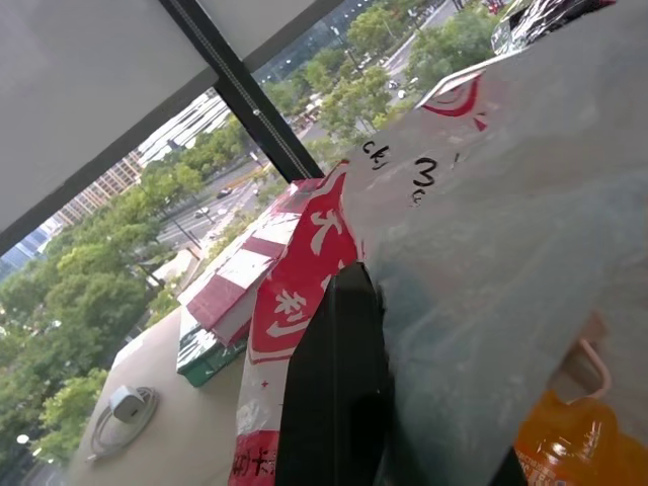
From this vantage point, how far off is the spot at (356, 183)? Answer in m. 0.131 meters
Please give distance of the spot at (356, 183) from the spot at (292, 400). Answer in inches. 3.2 inches
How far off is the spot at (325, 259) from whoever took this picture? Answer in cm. 13.7 centimeters
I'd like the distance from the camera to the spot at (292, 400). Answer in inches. 2.6 inches
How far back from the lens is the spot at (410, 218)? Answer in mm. 93 millimeters
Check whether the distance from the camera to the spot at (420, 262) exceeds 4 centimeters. Yes
